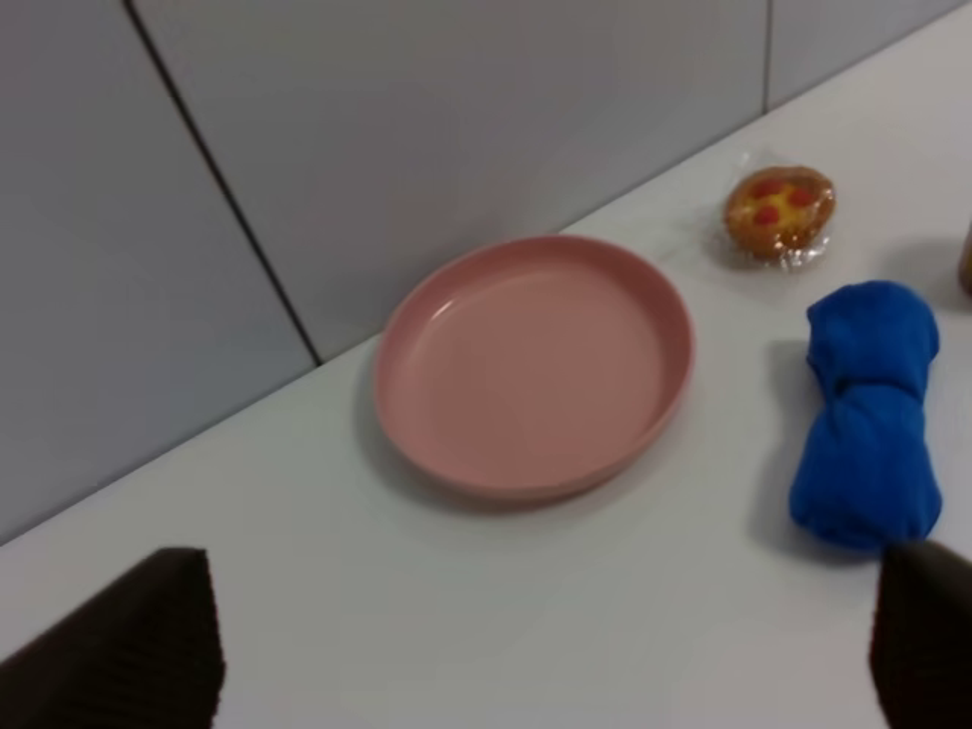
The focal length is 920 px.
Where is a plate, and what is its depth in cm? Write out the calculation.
Location: (532, 363)
Edge pixels: (377, 417), (691, 325)
Span in the image = √((691 - 377)² + (417 - 325)²) = 327 px
True span ≈ 19.5 cm
Distance = focal length × true span / span in the image = 920 × 19.5 / 327 = 54.9 cm
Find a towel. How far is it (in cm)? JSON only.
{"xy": [866, 415], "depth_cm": 45.4}
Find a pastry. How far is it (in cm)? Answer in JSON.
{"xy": [778, 213], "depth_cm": 59.8}
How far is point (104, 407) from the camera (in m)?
0.56
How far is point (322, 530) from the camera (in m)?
0.53
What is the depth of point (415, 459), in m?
0.52
